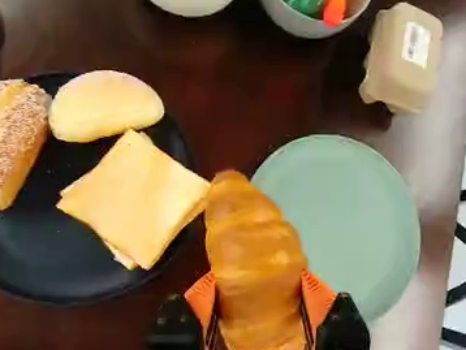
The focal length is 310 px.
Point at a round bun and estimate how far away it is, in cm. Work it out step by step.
Pixel: (106, 106)
Endpoints: (50, 116), (154, 91)
Span in pixels = sqrt((154 - 50)^2 + (116 - 91)^2) = 107 px
True span: about 10.5 cm
Distance from the camera = focal length * true span / span in pixels = 310 * 10.5 / 107 = 30.4 cm
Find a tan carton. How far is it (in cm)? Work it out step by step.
Pixel: (401, 59)
Endpoints: (369, 50), (437, 66)
Span in pixels = sqrt((437 - 369)^2 + (66 - 50)^2) = 70 px
True span: about 9.4 cm
Distance from the camera = focal length * true span / span in pixels = 310 * 9.4 / 70 = 41.6 cm
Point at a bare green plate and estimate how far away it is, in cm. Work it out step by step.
Pixel: (358, 215)
Endpoints: (300, 138), (402, 293)
Span in pixels = sqrt((402 - 300)^2 + (293 - 138)^2) = 186 px
True span: about 24.7 cm
Distance from the camera = focal length * true span / span in pixels = 310 * 24.7 / 186 = 41.2 cm
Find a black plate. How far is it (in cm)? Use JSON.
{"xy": [26, 267], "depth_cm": 31.8}
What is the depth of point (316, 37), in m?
0.42
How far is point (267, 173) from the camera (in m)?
0.39
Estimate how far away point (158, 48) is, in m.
0.39
